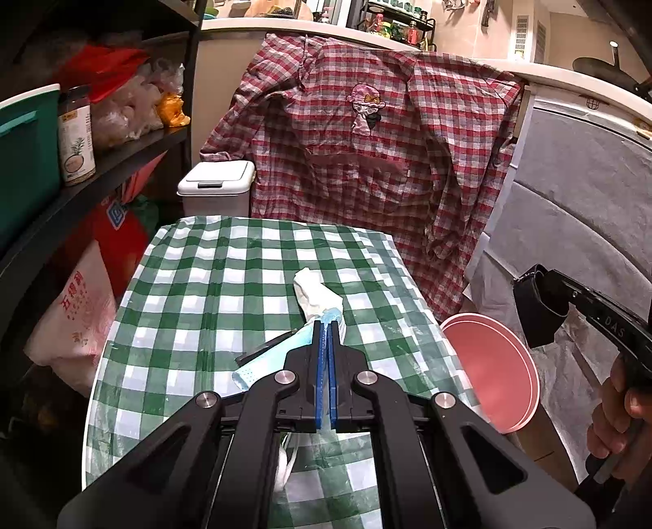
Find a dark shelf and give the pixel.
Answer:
(102,171)

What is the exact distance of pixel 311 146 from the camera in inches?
27.54

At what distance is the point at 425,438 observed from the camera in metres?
0.06

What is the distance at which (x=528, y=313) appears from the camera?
0.517 feet

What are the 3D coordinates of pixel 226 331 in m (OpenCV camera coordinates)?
(-0.123, 0.081, 0.282)

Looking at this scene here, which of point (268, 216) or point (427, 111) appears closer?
point (427, 111)

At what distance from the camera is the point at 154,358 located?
0.741 feet

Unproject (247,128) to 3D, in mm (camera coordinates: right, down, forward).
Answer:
(-239, -415, 655)

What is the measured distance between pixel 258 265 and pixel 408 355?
0.26 m

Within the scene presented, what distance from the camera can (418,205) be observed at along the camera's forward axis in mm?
685

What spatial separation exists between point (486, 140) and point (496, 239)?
236 mm

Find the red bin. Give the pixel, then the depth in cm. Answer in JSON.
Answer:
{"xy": [489, 366], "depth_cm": 42.9}

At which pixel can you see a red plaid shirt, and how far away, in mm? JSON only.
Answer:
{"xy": [367, 163], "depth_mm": 675}

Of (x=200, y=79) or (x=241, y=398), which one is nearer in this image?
(x=241, y=398)

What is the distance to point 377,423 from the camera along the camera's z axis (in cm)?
6.1

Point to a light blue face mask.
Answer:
(269,362)

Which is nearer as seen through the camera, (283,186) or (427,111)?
(427,111)

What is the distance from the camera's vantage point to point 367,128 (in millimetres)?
629

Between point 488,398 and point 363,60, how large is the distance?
0.91m

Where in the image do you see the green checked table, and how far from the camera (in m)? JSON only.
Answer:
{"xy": [204, 285], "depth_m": 0.333}

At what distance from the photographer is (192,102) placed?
0.58m

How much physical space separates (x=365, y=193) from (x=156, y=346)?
0.66 m

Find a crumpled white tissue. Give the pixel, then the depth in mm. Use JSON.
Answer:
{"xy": [316, 295], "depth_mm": 314}
